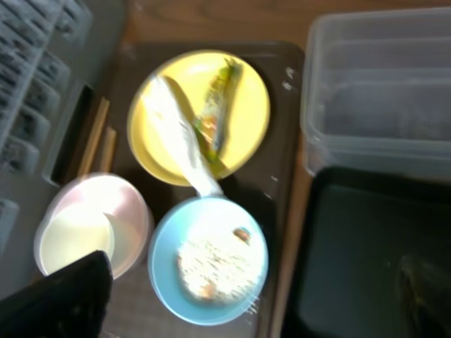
Prompt: If the jaws kept going straight ahead, would they pass within 4 cm of the yellow plate located at 189,71?
Response: nope

